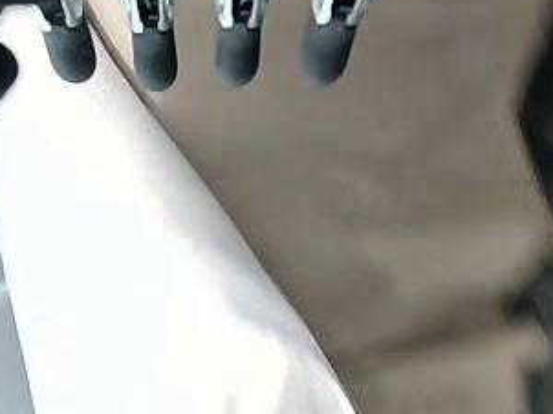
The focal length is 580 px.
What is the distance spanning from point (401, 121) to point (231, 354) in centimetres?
22.1

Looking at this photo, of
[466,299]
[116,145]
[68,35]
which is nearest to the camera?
[68,35]

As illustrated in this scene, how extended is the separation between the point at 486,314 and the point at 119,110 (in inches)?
14.16

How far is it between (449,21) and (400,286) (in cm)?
21.3

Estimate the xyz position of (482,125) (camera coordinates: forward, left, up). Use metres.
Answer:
(0.502, -0.161, 0.066)

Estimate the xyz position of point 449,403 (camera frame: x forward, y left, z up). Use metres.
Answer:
(0.546, -0.144, -0.168)

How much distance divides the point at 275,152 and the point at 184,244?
4.04 inches

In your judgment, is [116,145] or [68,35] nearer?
[68,35]

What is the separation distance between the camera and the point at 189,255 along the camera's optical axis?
1.256ft

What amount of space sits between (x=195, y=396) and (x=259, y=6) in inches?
12.41

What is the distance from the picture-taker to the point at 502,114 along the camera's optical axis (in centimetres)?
50.8

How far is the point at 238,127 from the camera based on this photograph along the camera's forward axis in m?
0.419

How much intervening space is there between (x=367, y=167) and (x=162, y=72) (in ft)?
1.026

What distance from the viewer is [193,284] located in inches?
15.04

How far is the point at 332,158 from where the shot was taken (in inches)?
17.87

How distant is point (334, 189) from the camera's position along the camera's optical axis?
46.2 cm

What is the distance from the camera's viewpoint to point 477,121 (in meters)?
0.499

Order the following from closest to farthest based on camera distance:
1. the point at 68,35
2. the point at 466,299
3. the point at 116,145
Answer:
the point at 68,35
the point at 116,145
the point at 466,299

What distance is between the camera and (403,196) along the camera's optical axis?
490mm

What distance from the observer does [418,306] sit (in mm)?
525

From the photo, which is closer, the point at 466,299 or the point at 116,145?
the point at 116,145

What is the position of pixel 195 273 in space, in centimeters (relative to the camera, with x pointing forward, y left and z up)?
(38.2, 5.4, -4.4)
